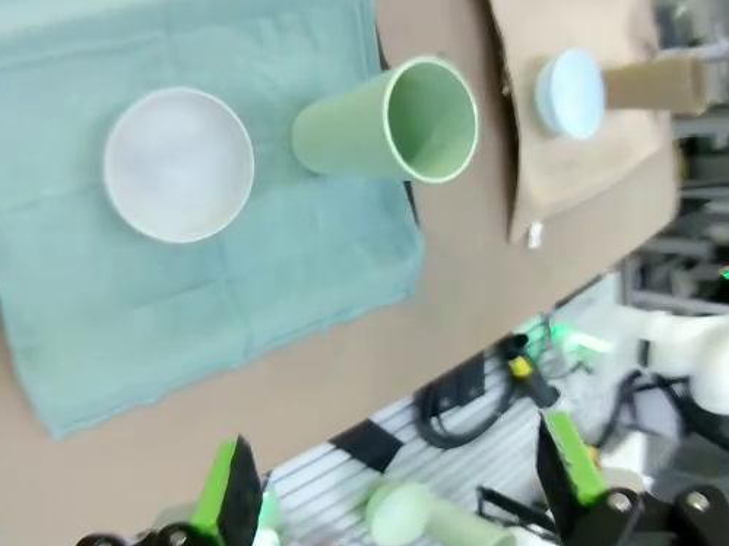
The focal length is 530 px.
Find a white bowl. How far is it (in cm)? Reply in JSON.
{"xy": [178, 165], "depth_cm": 40.4}
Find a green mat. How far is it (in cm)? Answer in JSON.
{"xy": [193, 276], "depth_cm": 43.9}
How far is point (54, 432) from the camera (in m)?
0.375
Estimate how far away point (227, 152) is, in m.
0.416
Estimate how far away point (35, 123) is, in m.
0.341
